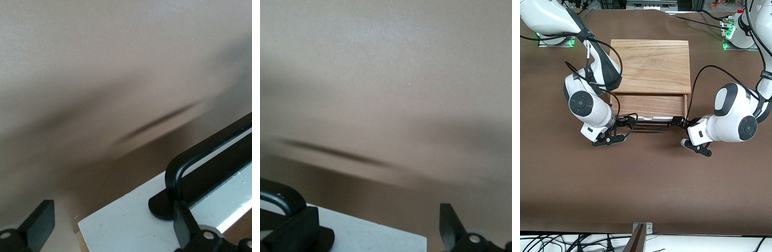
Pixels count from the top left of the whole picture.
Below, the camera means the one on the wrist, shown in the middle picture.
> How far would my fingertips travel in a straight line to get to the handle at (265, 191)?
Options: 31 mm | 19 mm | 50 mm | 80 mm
80 mm
